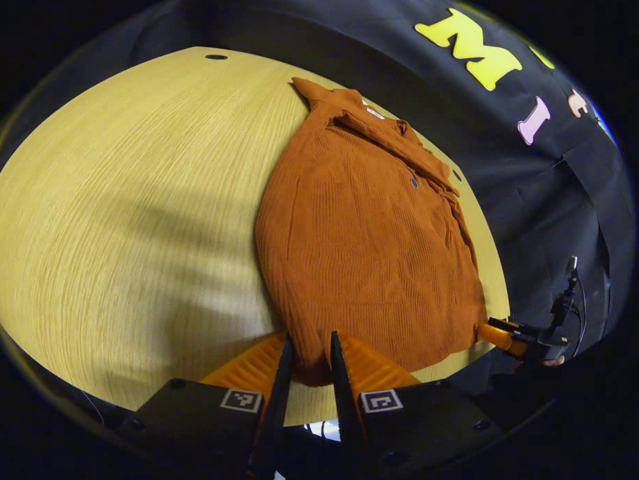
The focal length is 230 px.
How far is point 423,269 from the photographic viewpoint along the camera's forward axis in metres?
0.24

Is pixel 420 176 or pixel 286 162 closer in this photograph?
pixel 286 162

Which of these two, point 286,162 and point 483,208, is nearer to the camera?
point 286,162

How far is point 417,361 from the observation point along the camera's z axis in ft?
0.59

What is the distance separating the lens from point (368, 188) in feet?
0.81

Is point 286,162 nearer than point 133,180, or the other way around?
point 133,180

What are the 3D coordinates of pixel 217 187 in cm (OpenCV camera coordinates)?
(-8.2, -4.9, 16.0)

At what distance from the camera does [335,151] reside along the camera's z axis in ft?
0.83

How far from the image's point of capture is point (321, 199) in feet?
0.68

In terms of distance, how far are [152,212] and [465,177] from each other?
3.547 feet

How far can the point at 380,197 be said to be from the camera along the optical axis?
0.25 meters

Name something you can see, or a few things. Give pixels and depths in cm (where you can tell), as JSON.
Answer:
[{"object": "garment", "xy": [360, 234], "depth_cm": 21.1}, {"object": "black cloth wall", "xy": [360, 53]}]

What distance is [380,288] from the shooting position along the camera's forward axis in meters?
0.19

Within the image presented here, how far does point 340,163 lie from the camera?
24.5cm

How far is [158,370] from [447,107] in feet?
2.79

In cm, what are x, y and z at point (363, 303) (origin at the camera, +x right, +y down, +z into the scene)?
(3.8, 6.1, 17.8)

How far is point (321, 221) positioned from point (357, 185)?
78 mm

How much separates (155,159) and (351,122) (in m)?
0.27
